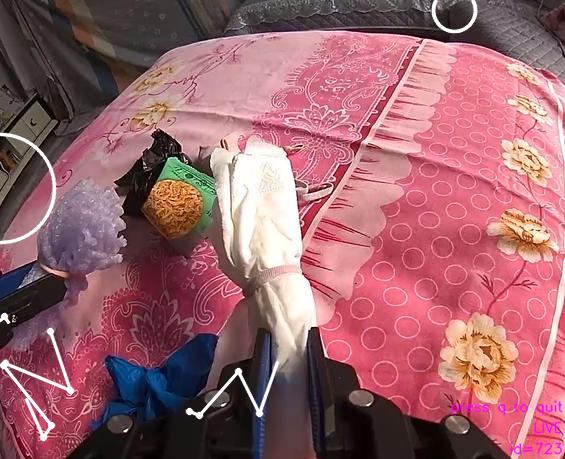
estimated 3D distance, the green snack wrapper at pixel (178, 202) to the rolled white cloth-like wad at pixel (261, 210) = 0.092m
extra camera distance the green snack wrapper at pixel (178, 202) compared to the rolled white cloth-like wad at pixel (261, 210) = 0.066m
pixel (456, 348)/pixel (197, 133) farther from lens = pixel (197, 133)
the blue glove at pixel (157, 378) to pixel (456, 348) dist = 0.169m
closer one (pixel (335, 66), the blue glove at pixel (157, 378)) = the blue glove at pixel (157, 378)
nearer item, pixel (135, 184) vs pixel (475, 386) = pixel (475, 386)
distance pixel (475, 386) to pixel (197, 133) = 0.343m
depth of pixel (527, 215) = 0.174m
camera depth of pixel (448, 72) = 0.285m
